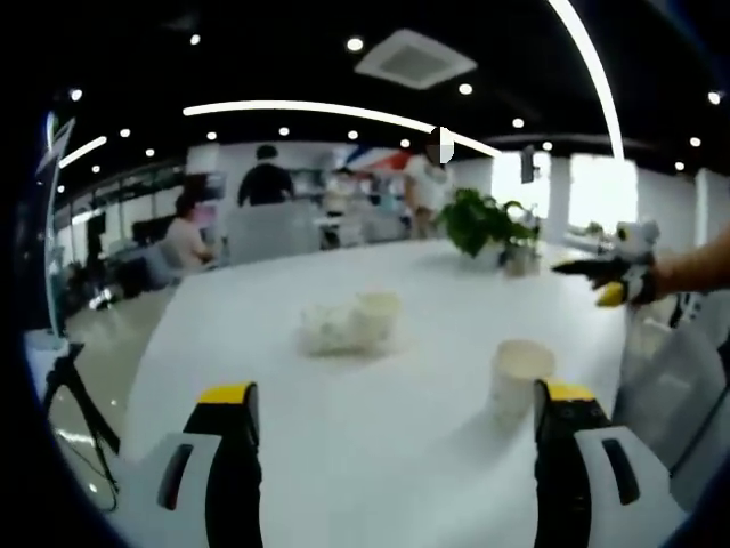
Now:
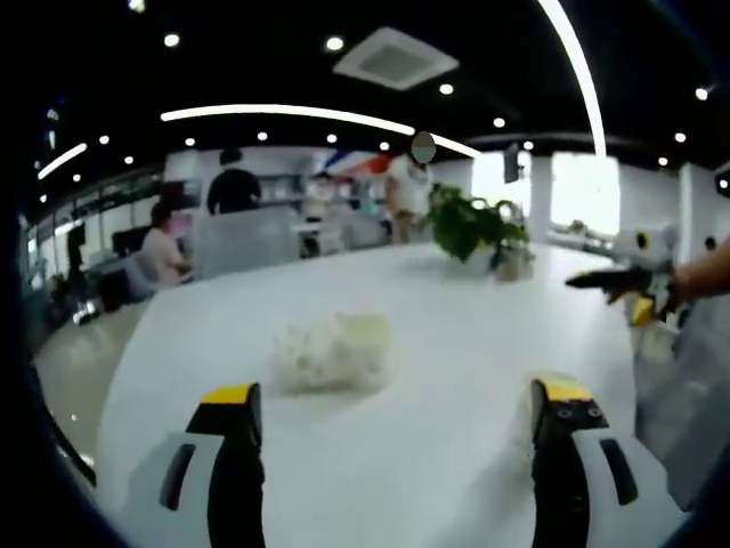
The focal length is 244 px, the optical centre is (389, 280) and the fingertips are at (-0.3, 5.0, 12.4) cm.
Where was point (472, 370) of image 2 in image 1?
[472, 347]
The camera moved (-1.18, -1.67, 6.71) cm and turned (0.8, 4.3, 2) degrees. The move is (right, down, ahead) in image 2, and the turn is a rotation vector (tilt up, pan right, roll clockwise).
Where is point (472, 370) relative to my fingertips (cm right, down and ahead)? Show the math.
In image 1: (472, 347)
Lens distortion: too large to triangulate
Estimated depth ~ 33.7 cm
Right of the camera ~ 12.6 cm
Down from the camera ~ 13.6 cm
Offset = (right, down, depth) - fingertips = (12.6, 13.6, 33.7) - (-0.3, 5.0, 12.4) = (12.9, 8.6, 21.3) cm
Is that point where the fingertips would close? no
